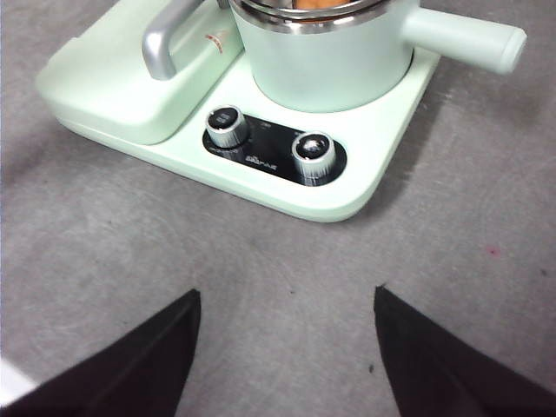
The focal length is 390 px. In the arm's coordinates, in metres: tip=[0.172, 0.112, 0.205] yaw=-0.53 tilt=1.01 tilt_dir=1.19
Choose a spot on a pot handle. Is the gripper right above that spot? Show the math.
Pot handle: pixel (465, 39)
Going straight down, the gripper lands at: (345, 404)
Error right in the picture ≈ 0.114 m
Error up in the picture ≈ 0.211 m
Picture right, in the arm's axes = (cos(yaw), sin(yaw)) = (cos(-0.53), sin(-0.53)) = (0.863, -0.506)
Picture up, in the arm's axes = (-sin(yaw), cos(yaw)) = (0.506, 0.863)
Move = error right × picture right + error up × picture up = 0.114 × (0.863, -0.506) + 0.211 × (0.506, 0.863) = (0.205, 0.124) m
Target = tip + move = (0.172, 0.112) + (0.205, 0.124) = (0.377, 0.236) m
Length of the move = √(0.205² + 0.124²) = 0.240 m
Lined up (within 0.02 m)? 0.240 ≥ 0.02, so no
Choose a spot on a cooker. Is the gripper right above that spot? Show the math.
Cooker: pixel (287, 186)
Going straight down, the gripper lands at: (345, 404)
Error right in the picture ≈ -0.027 m
Error up in the picture ≈ 0.147 m
Picture right, in the arm's axes = (cos(yaw), sin(yaw)) = (cos(-0.53), sin(-0.53)) = (0.863, -0.506)
Picture up, in the arm's axes = (-sin(yaw), cos(yaw)) = (0.506, 0.863)
Move = error right × picture right + error up × picture up = -0.027 × (0.863, -0.506) + 0.147 × (0.506, 0.863) = (0.051, 0.141) m
Target = tip + move = (0.172, 0.112) + (0.051, 0.141) = (0.223, 0.253) m
Length of the move = √(0.051² + 0.141²) = 0.150 m
Lined up (within 0.02 m)? 0.150 ≥ 0.02, so no
